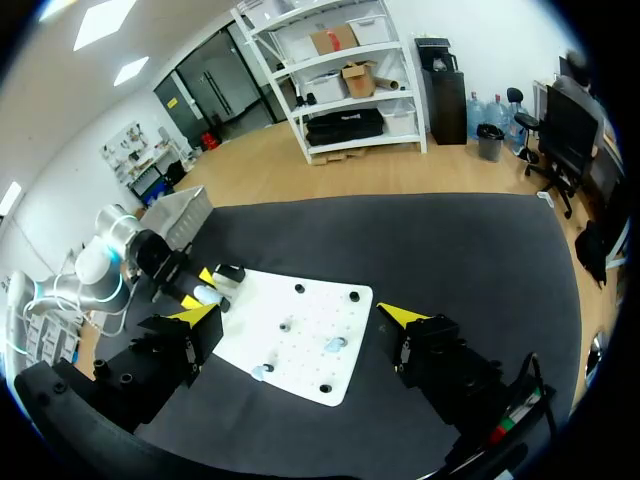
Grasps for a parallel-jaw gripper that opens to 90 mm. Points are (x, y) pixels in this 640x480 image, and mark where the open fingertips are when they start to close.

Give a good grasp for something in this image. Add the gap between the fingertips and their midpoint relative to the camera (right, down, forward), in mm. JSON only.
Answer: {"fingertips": [[320, 399], [332, 376]], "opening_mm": 32, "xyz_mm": [23, 176, 194]}

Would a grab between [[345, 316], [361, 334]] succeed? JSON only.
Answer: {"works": false, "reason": "misses"}

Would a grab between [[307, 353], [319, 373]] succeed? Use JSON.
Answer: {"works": false, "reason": "misses"}

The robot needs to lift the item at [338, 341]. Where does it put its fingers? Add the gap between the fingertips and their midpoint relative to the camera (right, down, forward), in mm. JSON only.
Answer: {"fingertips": [[329, 337], [346, 356]], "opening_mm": 33, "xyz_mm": [36, 133, 221]}

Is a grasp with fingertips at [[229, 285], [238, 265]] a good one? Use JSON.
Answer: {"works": true}

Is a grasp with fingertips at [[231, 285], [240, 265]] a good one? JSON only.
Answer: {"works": true}

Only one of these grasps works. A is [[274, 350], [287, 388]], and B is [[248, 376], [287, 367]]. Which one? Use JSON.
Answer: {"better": "B", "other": "misses"}

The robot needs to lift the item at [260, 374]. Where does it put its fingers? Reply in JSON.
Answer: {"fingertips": [[250, 375], [284, 370]]}

